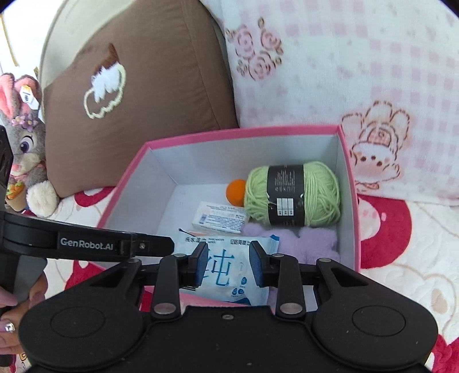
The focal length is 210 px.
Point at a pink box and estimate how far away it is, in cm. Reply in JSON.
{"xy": [172, 174], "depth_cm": 36.7}
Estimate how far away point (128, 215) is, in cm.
28.8
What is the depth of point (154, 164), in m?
0.34
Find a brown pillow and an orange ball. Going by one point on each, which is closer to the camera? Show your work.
Brown pillow: at (153, 70), depth ~ 25.4 cm
Orange ball: at (236, 188), depth ~ 30.6 cm
Depths: 25.4 < 30.6
Closer to the camera: brown pillow
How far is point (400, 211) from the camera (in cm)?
23.5
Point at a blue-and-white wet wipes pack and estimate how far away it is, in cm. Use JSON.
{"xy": [228, 280], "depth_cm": 21.0}
